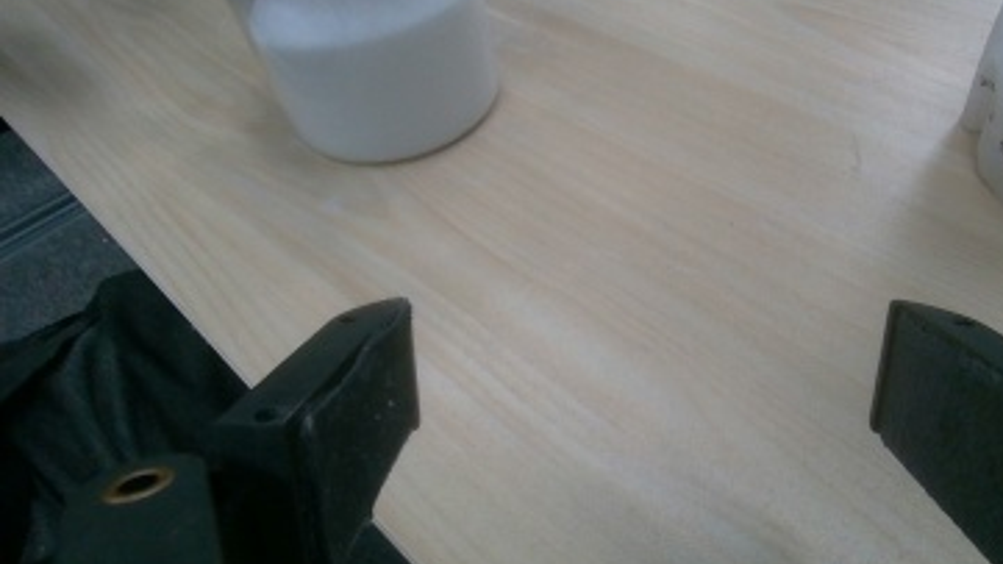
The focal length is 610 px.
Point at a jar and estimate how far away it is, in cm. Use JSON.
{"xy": [373, 51], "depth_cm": 18.4}
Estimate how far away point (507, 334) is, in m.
0.169
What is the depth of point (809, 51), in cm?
24.4
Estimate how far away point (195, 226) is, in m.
0.206
